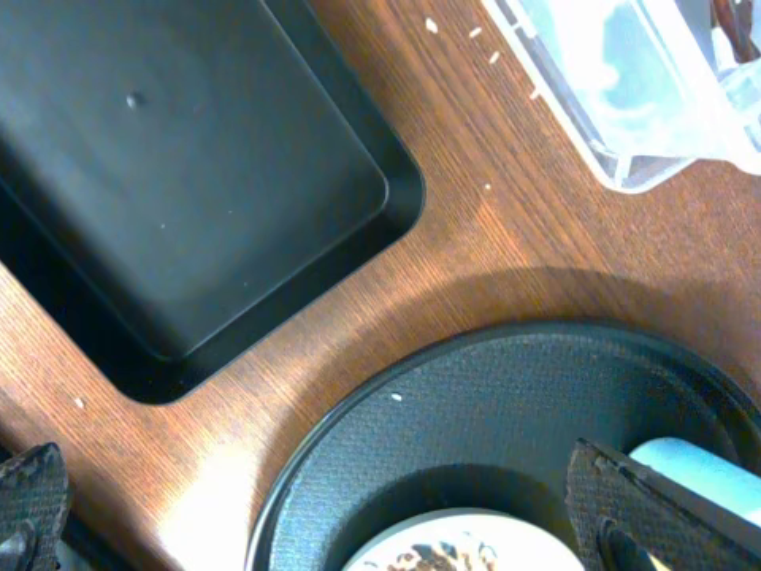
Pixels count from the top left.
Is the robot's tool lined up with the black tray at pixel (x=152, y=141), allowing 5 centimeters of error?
no
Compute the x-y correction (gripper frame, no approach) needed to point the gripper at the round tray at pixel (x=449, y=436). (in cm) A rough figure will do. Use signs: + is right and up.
8, -16
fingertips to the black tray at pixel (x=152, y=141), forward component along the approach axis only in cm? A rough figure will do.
21
